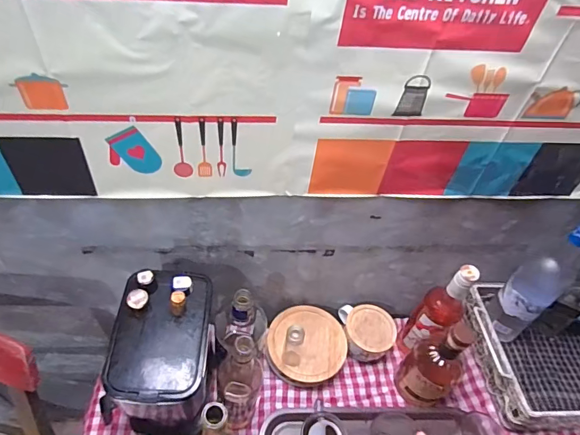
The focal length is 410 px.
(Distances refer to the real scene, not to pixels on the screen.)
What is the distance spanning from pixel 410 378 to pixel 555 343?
34.4 centimetres

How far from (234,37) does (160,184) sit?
0.236 meters

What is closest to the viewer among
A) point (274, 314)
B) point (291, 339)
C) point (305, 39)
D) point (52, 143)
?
point (305, 39)

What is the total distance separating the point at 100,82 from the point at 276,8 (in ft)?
0.700

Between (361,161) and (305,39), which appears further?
(361,161)

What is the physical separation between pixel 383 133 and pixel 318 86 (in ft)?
0.389

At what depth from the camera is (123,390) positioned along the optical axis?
52.6cm

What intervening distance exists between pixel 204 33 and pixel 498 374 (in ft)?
2.415

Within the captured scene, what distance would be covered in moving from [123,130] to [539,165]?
1.934ft

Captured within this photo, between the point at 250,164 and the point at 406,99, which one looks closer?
the point at 406,99

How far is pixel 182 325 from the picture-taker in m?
0.594

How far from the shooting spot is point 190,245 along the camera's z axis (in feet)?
2.268

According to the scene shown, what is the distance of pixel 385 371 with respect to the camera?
838 mm

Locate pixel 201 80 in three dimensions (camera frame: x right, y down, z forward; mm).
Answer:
(-103, -159, 470)

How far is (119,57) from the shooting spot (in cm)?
43.7

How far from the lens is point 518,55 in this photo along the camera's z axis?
1.607 feet

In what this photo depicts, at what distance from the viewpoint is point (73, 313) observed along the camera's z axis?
815 mm

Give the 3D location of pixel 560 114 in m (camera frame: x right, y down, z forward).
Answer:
(0.352, -0.135, 0.561)

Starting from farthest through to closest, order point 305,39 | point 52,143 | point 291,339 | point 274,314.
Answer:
point 274,314, point 291,339, point 52,143, point 305,39

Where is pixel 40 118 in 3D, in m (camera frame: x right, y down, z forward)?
(-0.301, -0.120, 0.475)

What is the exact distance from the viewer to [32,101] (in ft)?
1.508

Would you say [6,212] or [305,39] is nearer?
[305,39]

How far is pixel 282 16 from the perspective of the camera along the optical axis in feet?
1.398
